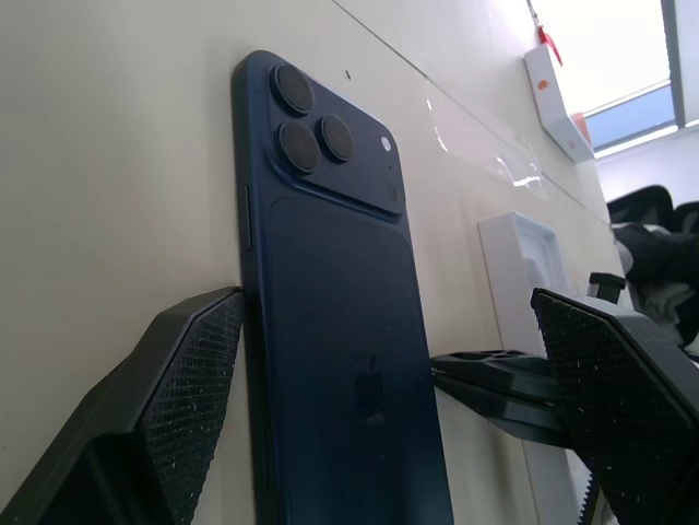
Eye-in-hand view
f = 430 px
**Is the camera closer to the point at (x=478, y=176) than to the point at (x=176, y=251)? (Y/N)**
N

**How far do you reckon the point at (x=176, y=251) is from the point at (x=648, y=506)? Give it in cm. Roughly is fine. Answer in a sentence.**
The estimated distance from the point at (x=648, y=506) to the point at (x=176, y=251) is 10 centimetres.

**Work out whether the point at (x=355, y=214) or the point at (x=664, y=361) is the more distant one. Answer in a sentence.**
Out of the point at (x=355, y=214) and the point at (x=664, y=361), the one further from the camera is the point at (x=355, y=214).

**Which is at a greater distance from the camera, the point at (x=648, y=506) or the point at (x=386, y=201)? Answer in a sentence.**
Comparing the point at (x=386, y=201) and the point at (x=648, y=506), the more distant object is the point at (x=386, y=201).

**depth of the point at (x=71, y=351)
Give it in cm. Roughly is fine. Answer in a sentence.**
Measured from the camera, the point at (x=71, y=351) is 8 centimetres away.

**Estimate the true distance between the point at (x=355, y=214) and the point at (x=71, y=351). Give it in cm. Roughly is fine. Answer in a sentence.**
As the crow flies, the point at (x=355, y=214) to the point at (x=71, y=351) is 9 centimetres.

**In three-dimensional space, how far apart are the point at (x=386, y=201) and the point at (x=664, y=361)? Give it in cm. Roughly is fine. Answer in a sentence.**
The real-world distance between the point at (x=386, y=201) and the point at (x=664, y=361) is approximately 10 centimetres.

